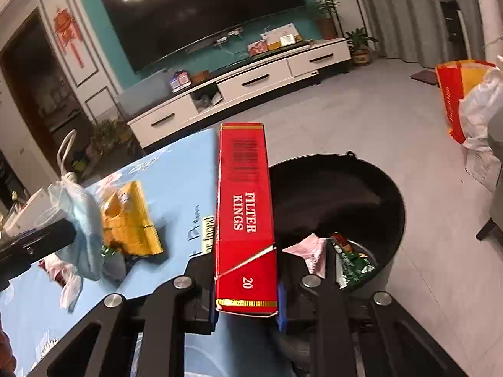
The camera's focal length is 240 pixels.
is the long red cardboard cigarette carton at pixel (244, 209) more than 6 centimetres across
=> no
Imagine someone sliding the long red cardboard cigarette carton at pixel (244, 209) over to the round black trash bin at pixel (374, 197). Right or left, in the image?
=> right
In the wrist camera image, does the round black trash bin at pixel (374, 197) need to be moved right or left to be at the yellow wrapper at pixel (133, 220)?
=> left
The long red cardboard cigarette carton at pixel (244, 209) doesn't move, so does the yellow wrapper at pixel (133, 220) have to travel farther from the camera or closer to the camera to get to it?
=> closer
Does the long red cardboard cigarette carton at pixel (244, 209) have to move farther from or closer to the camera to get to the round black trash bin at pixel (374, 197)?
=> farther
